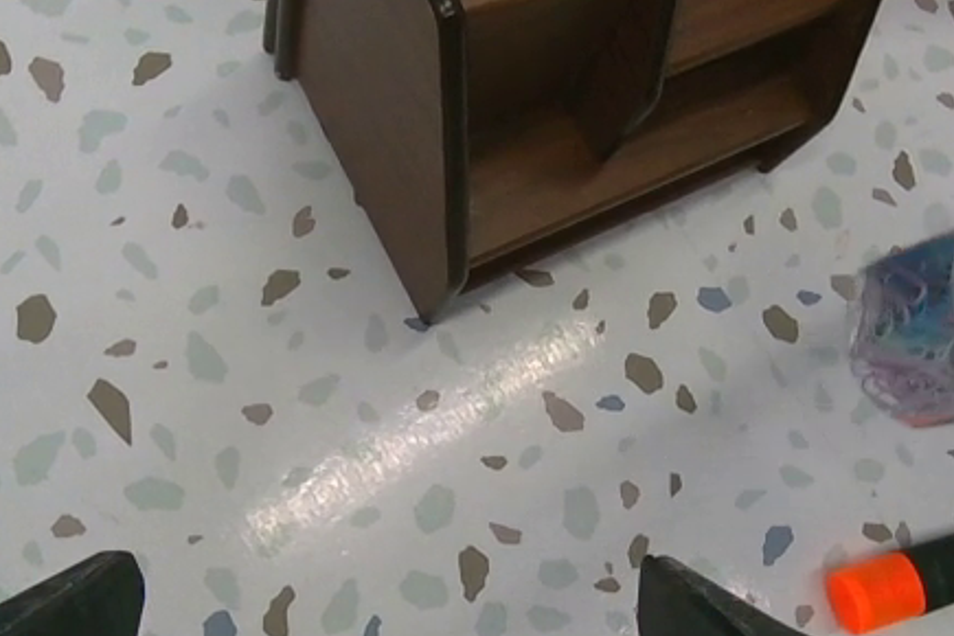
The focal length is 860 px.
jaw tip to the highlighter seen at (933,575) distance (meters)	0.29
